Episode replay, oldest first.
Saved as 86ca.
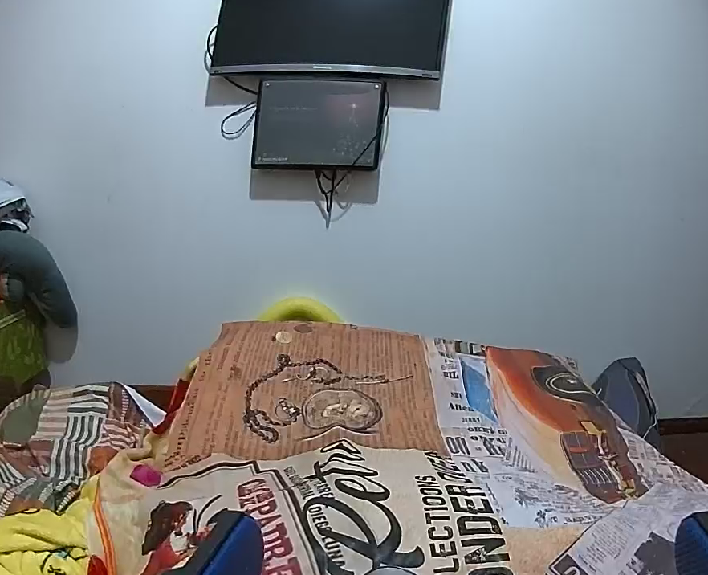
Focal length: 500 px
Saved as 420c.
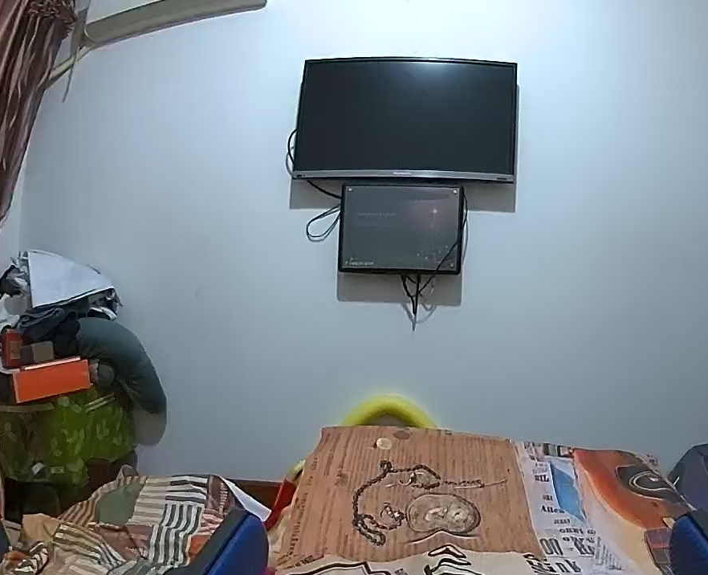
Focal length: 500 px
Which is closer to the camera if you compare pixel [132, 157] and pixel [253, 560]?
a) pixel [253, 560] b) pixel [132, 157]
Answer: a)
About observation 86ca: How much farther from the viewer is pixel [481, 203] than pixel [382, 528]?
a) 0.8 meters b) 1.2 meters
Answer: b)
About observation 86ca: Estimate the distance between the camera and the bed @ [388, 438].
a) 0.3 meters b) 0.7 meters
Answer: b)
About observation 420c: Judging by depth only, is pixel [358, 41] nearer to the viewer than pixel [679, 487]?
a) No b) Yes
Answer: a)
